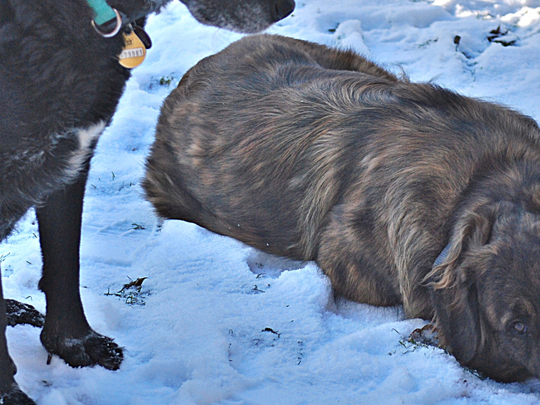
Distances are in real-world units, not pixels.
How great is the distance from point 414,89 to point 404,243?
84 centimetres

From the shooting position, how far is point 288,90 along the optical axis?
4390 millimetres

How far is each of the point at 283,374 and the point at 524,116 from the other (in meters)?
1.70

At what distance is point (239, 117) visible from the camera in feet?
14.3

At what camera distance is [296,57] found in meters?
4.75

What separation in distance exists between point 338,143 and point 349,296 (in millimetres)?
709

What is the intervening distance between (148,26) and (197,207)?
2.02 metres

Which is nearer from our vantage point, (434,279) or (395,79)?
(434,279)

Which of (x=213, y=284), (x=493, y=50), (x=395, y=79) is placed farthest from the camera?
(x=493, y=50)

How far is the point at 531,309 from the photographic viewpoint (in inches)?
123

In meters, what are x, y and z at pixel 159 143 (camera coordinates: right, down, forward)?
(-0.58, -0.31, 4.60)

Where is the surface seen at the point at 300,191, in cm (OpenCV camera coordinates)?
(14, -5, 408)

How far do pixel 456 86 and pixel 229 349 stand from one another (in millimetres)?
2574

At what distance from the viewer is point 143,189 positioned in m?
4.51

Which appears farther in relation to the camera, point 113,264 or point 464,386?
point 113,264

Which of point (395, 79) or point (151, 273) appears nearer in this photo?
point (151, 273)

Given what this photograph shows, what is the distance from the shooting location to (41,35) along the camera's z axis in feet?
8.49

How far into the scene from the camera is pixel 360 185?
3889mm

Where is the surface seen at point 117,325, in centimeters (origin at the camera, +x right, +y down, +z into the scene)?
(-60, 48, 346)

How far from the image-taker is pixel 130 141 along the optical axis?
16.1 feet

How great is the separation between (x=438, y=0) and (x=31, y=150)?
13.6ft

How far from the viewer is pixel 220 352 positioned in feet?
10.7

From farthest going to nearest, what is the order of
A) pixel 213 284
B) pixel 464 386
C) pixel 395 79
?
pixel 395 79 > pixel 213 284 > pixel 464 386
